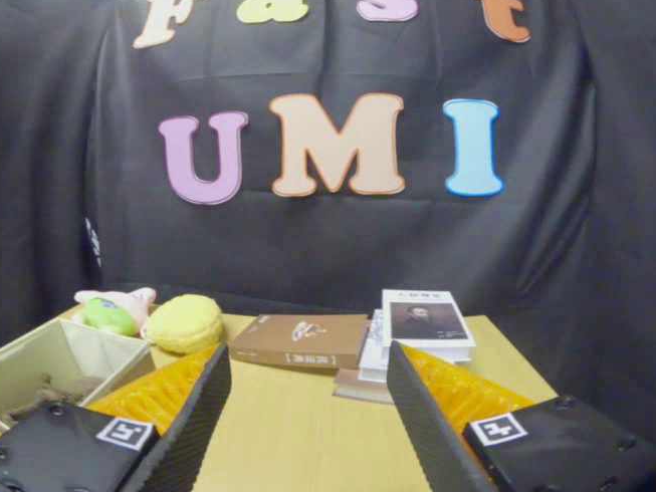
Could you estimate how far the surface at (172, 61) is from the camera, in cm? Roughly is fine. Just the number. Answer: 84
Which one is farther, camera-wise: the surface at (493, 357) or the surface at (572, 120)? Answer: surface at (572, 120)
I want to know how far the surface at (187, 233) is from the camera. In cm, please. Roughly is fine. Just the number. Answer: 100
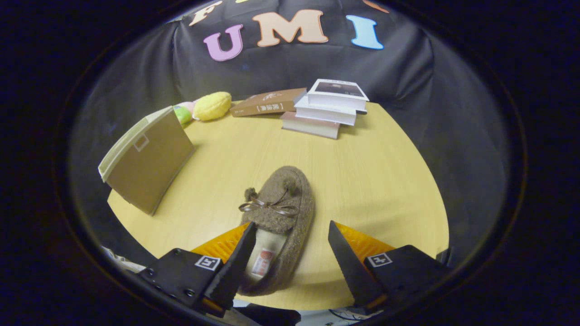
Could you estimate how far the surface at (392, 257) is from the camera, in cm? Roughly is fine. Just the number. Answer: 6
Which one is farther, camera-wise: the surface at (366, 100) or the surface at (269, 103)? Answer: surface at (269, 103)
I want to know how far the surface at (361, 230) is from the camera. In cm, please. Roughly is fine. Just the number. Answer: 21
